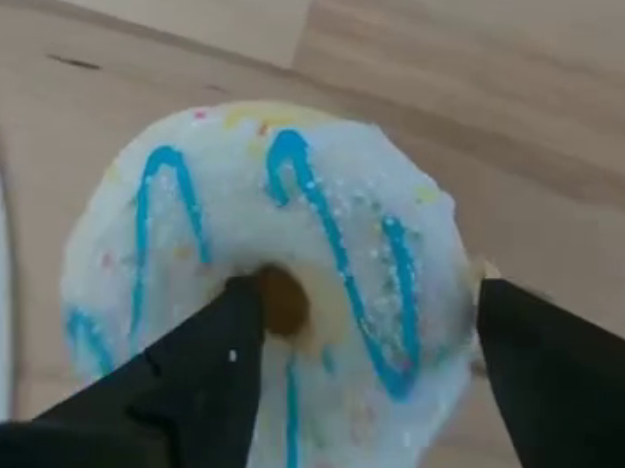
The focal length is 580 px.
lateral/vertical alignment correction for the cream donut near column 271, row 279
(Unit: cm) Left 1.8 cm and up 0.8 cm
